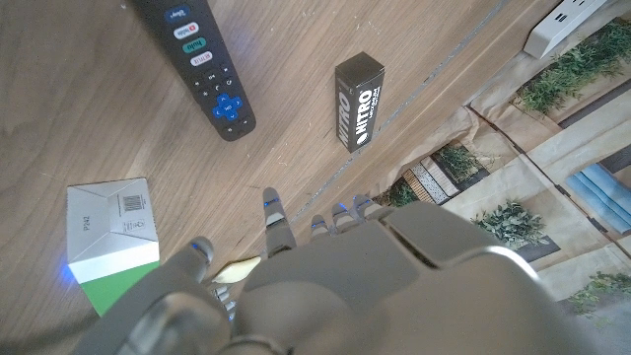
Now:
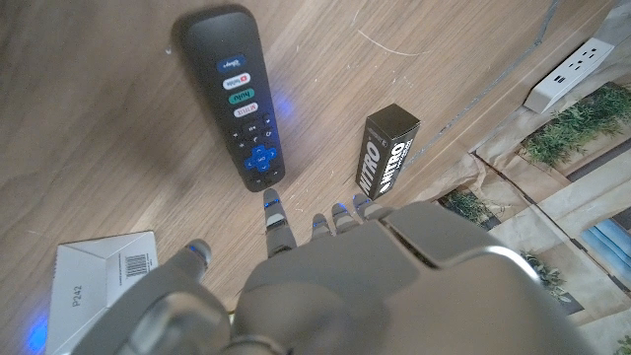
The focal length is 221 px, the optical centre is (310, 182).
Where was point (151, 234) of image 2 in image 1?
[144, 180]
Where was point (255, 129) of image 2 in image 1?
[215, 78]
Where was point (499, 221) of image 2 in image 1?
[488, 172]
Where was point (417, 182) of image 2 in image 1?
[407, 138]
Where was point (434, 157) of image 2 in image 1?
[422, 110]
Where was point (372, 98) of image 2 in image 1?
[336, 46]
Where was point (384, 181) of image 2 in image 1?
[358, 132]
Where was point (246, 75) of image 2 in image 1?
[194, 24]
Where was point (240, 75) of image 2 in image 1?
[188, 24]
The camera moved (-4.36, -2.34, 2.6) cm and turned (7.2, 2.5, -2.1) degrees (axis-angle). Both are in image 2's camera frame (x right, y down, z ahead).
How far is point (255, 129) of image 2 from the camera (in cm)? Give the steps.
Same point in image 1: (215, 78)
Lens distortion: small, but non-square pixels can throw off triangulation
Depth ≈ 16.2 cm
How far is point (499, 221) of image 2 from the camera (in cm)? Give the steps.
Same point in image 1: (488, 172)
Lens distortion: small
Without the rotation = (488, 172) rotated by (-7.2, -2.5, 2.1) degrees = (473, 206)
Shift in x = 473 - 499 = -26 px
Pixels from centre = 473 - 310 = 163 px
Depth = (focal length × move right - pixels from centre × move ahead) / shift = (221 × (-4.36) - 163 × 2.6) / (-26) = (-963.56 - 423.8) / (-26) = -1387.36 / (-26) = 53.4 cm
